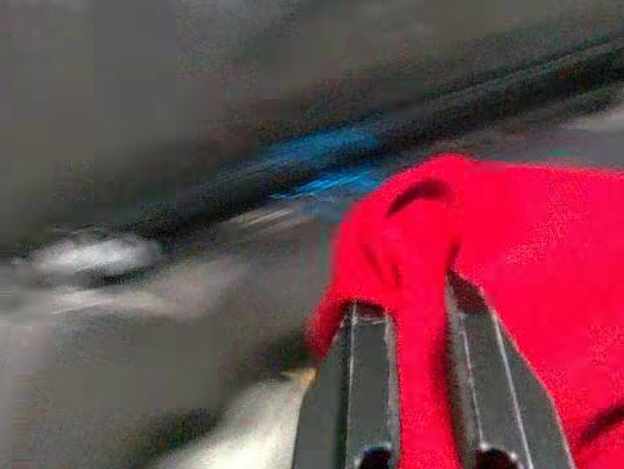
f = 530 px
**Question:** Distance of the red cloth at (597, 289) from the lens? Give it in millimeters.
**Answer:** About 106 mm from the camera.

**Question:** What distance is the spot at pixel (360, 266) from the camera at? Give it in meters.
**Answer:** 0.094 m or so.

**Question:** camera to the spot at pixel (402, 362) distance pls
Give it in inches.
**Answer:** Estimated at 3.1 in.

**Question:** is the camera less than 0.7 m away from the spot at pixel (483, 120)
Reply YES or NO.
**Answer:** YES

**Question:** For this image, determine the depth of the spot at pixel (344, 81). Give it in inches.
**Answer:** Approximately 10.7 in.

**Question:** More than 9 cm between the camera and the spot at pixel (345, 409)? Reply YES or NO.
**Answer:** NO

